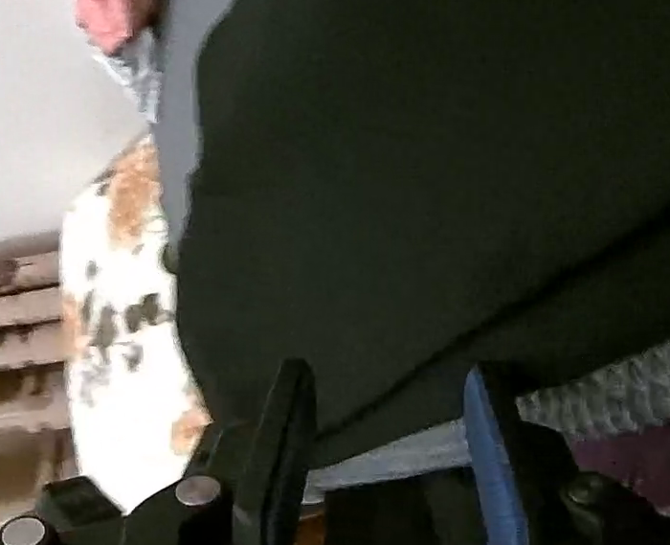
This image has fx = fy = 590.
- Checking: how far is the surface at (214, 81) from my camera right now? Tell me briefly.
- Depth: 0.288 m.
- Checking: how far is the surface at (20, 433) from my camera right now? Tell me briefly.
- Depth: 1.033 m.
- Checking: how far is the surface at (537, 196) from my camera right now? Tell me briefly.
- Depth: 0.115 m.
- Checking: how far is the surface at (228, 395) from my camera right now? Tell me briefly.
- Depth: 0.419 m.
